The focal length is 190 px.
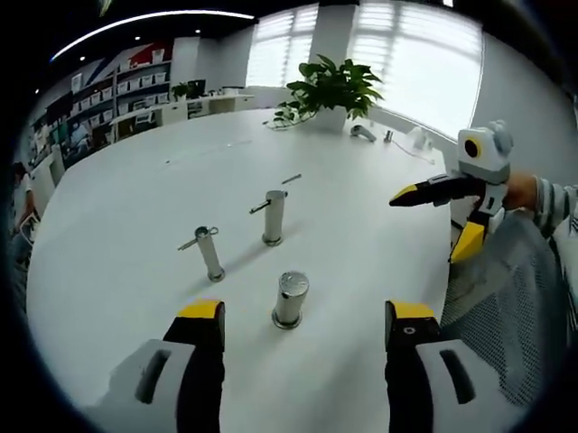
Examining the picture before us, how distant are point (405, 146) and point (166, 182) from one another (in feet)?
3.573

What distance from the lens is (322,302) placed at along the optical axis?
17.6 cm

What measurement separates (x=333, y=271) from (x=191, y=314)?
0.526ft

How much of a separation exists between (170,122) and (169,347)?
306.1cm

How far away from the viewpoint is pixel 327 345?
0.462 feet

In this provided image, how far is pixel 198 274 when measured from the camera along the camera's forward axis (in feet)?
0.575

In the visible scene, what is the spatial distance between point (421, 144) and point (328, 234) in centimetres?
123.7

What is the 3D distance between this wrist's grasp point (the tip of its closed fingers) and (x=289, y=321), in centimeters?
4.4

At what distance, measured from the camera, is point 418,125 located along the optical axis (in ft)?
5.605

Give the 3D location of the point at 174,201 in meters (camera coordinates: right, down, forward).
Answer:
(-0.206, -0.030, 0.261)

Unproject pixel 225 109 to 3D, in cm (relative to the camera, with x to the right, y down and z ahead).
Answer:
(-136.1, -198.4, 281.7)

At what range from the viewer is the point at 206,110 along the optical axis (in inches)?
134.89

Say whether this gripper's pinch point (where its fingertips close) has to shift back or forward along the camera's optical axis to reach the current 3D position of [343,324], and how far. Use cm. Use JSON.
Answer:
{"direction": "forward", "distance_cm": 4.4}

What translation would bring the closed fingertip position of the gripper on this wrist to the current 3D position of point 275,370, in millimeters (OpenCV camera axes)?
(-25, 63, 3)

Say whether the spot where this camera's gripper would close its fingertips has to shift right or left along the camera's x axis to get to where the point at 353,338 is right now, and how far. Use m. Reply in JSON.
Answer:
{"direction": "right", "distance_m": 0.045}

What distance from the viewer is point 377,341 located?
145 millimetres

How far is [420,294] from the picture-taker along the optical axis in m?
0.191

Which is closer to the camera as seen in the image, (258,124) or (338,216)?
(338,216)

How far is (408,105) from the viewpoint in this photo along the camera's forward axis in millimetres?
1690

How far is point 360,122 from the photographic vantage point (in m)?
1.262

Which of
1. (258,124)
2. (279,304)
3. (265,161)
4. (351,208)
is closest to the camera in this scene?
(279,304)

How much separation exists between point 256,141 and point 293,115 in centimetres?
20.7

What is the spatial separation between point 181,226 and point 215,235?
55mm

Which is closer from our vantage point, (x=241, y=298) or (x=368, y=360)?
(x=368, y=360)

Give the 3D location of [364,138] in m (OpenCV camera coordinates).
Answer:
(0.298, -0.387, 0.812)

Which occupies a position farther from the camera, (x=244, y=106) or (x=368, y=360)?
(x=244, y=106)

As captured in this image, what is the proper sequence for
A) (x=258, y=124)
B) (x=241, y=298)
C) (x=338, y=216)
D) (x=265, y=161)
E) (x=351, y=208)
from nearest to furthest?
1. (x=241, y=298)
2. (x=338, y=216)
3. (x=351, y=208)
4. (x=265, y=161)
5. (x=258, y=124)
